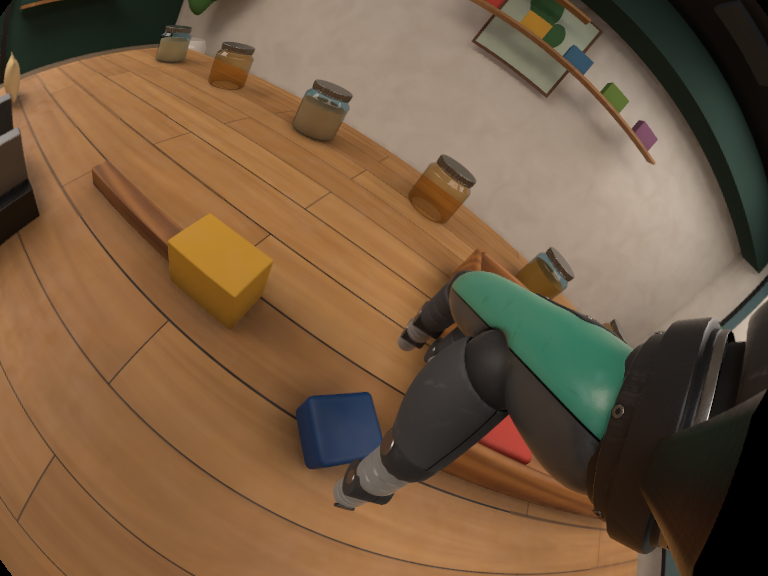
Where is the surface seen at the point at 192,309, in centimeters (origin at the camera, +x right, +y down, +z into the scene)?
(-19.2, 2.2, 23.9)

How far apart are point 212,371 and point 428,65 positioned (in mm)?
2976

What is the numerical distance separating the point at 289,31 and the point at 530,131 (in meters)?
2.85

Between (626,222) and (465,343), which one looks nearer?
(465,343)

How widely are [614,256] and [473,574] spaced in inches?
140.07

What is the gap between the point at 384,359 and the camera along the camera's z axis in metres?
0.33

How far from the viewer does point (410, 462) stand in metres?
0.10

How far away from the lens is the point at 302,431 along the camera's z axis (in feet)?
0.70

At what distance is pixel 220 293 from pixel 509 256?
767mm

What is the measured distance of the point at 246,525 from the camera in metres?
0.15

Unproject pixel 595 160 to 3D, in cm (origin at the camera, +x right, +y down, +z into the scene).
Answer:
(211.6, -127.6, 208.0)

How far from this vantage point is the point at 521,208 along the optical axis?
2677 millimetres

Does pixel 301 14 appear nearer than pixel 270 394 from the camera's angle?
No

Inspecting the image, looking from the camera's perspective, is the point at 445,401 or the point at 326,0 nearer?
the point at 445,401

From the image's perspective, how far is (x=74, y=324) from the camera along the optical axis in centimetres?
15.0

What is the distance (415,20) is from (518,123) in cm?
143.8

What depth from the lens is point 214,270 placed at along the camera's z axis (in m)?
0.21

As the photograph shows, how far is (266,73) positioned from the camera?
252.8 centimetres

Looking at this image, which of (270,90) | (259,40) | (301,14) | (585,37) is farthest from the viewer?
(259,40)

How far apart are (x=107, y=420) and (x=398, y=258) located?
0.45 m

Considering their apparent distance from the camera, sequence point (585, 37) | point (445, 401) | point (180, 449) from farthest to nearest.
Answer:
point (585, 37)
point (180, 449)
point (445, 401)

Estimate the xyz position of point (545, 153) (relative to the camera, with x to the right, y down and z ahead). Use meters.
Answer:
(1.589, -1.323, 2.259)

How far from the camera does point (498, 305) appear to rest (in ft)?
0.34
